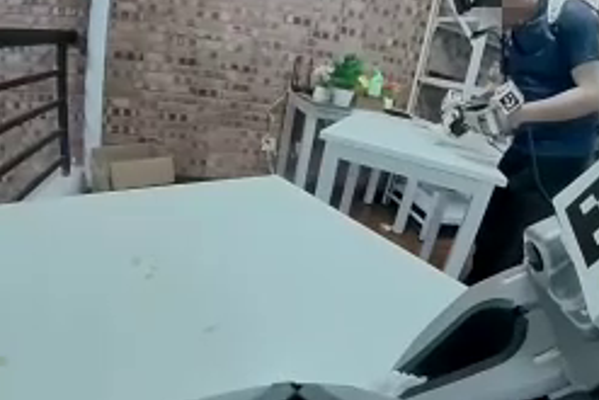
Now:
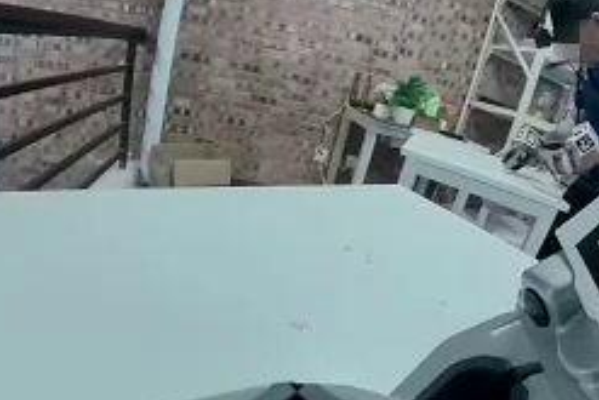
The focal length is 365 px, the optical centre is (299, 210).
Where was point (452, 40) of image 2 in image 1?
[395, 15]
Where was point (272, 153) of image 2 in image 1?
[218, 147]
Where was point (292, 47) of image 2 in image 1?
[227, 36]
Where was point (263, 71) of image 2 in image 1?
[200, 63]
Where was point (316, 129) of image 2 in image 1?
[260, 118]
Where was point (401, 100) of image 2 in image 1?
[338, 81]
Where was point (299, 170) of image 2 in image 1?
[248, 162]
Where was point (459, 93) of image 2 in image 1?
[407, 69]
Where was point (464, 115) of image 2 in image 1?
[414, 91]
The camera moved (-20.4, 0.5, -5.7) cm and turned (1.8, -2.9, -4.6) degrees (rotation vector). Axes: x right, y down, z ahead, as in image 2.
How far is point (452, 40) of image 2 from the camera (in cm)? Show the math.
Match in image 1: (395, 15)
Lens distortion: too large to triangulate
Estimated depth ≈ 236.2 cm
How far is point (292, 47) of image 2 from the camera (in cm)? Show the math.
Match in image 1: (227, 36)
Lens distortion: too large to triangulate
Estimated depth ≈ 224.5 cm
